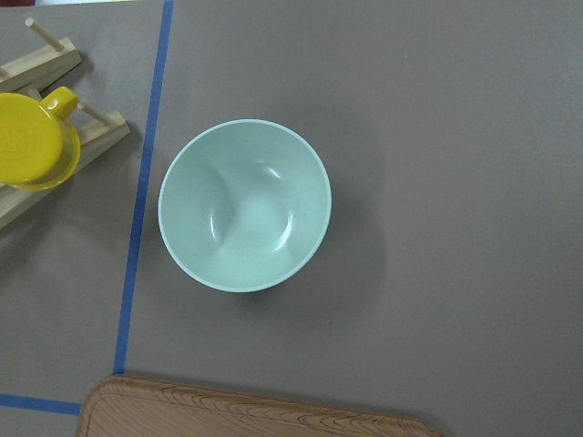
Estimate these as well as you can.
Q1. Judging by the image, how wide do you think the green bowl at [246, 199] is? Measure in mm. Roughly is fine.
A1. about 133 mm

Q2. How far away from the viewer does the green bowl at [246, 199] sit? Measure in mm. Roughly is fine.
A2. about 372 mm

